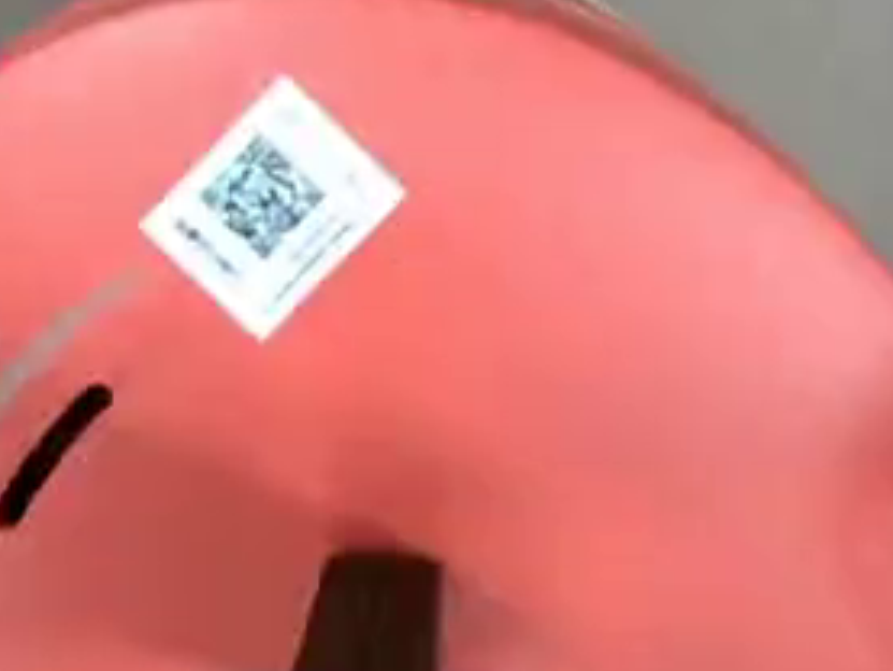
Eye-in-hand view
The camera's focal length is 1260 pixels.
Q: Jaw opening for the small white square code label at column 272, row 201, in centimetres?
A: 2.5 centimetres.
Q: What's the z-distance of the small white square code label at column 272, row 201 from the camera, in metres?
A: 0.145 metres.
